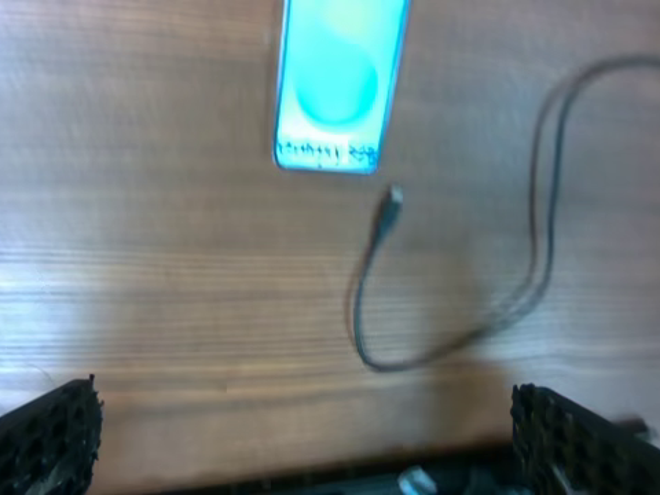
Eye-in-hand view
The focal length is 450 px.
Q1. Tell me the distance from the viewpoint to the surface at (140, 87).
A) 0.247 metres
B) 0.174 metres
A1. A

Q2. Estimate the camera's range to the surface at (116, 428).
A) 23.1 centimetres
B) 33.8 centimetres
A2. B

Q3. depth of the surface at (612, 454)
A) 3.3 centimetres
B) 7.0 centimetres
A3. B

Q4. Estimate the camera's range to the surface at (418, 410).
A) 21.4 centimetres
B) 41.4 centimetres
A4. B

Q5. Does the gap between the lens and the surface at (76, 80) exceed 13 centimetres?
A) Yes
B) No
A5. A

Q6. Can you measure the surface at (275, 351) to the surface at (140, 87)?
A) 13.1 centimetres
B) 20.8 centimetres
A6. B

